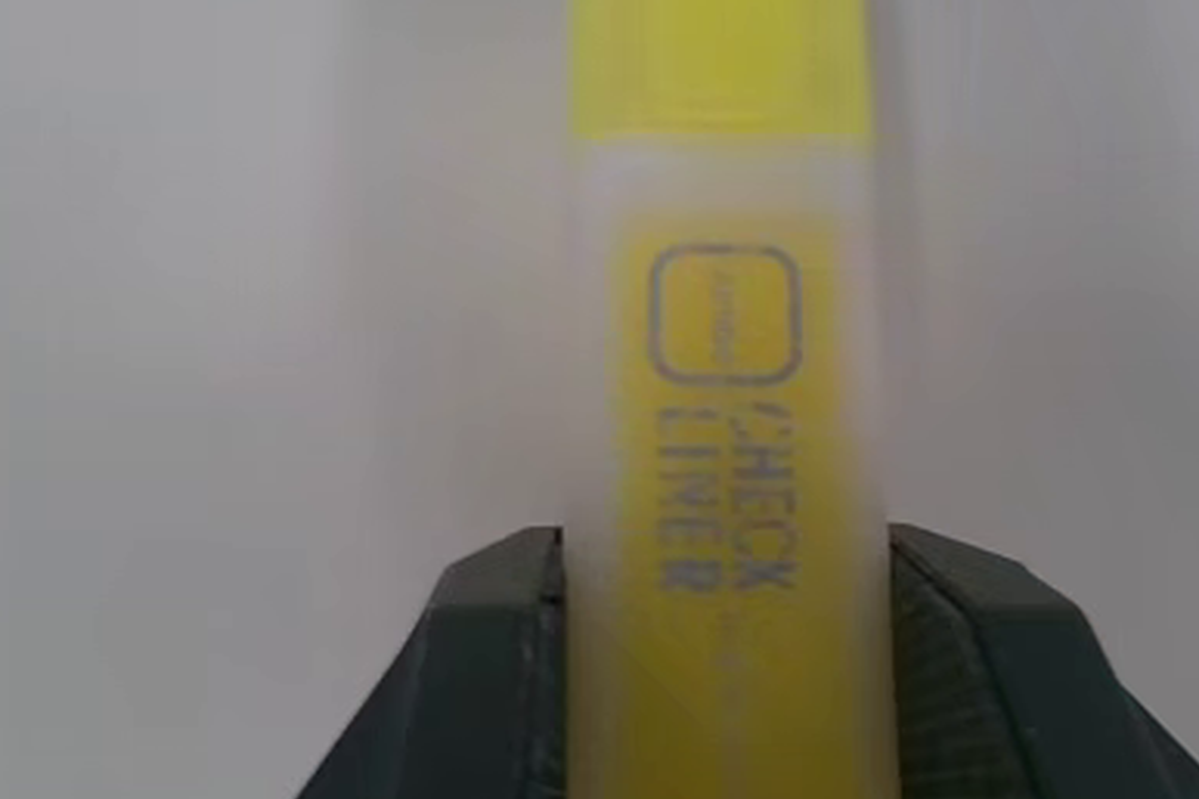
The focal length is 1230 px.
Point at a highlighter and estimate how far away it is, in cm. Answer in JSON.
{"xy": [717, 481], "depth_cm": 8.5}
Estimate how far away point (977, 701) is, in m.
0.070
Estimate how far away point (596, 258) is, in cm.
9.0
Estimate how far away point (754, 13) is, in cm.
9.2
